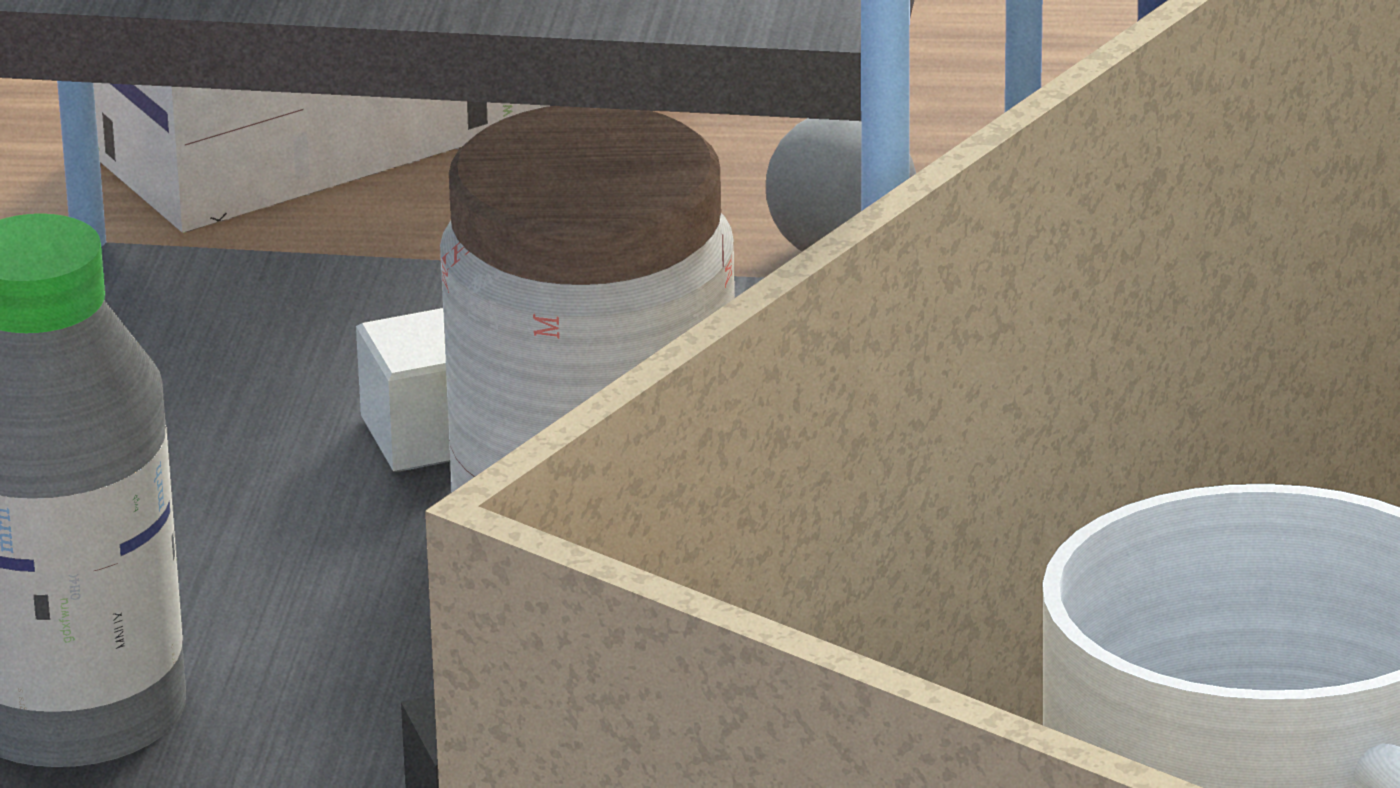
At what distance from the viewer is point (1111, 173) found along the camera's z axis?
1125 mm

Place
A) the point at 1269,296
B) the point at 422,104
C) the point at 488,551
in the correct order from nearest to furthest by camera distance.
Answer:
the point at 488,551 → the point at 1269,296 → the point at 422,104

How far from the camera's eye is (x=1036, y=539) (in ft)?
3.755

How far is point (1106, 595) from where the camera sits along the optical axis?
3.481ft

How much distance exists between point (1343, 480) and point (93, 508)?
10.82 inches

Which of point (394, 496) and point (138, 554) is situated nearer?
point (138, 554)

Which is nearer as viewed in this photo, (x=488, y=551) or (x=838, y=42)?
(x=488, y=551)

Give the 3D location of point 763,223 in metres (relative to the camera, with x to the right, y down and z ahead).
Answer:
(0.017, -0.045, 1.513)

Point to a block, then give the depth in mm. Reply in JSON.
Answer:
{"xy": [405, 388], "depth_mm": 1366}

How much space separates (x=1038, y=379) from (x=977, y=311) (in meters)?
0.034

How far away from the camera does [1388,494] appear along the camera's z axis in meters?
1.274

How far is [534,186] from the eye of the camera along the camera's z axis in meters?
1.223

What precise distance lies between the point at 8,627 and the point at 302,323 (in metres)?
0.206

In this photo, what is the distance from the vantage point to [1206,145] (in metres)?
1.154

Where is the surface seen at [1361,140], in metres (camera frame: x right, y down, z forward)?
(0.141, -0.054, 1.210)

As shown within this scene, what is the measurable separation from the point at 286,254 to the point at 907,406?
0.415m

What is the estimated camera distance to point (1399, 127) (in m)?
1.223

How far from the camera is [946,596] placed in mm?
1121
